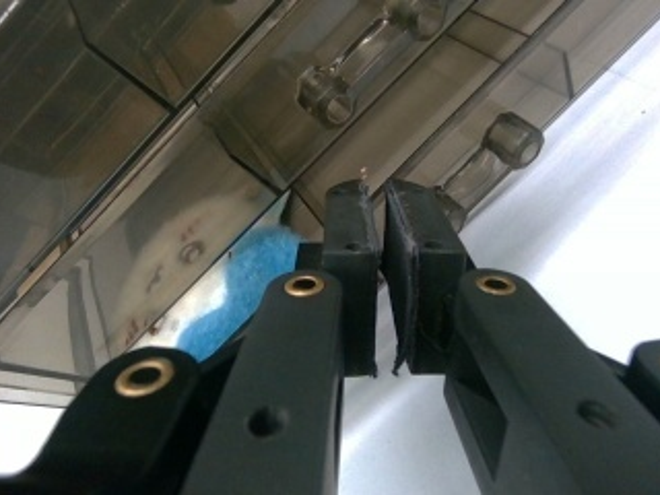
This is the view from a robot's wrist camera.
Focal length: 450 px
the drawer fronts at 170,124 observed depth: 4 inches
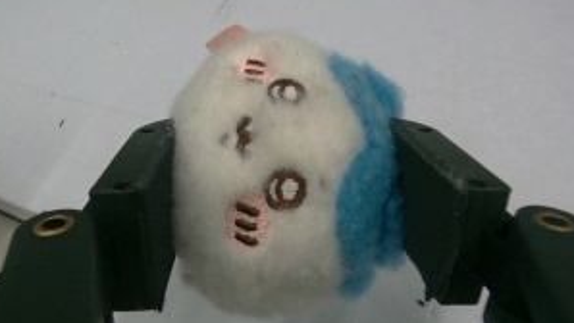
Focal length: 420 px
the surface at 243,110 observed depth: 3 inches
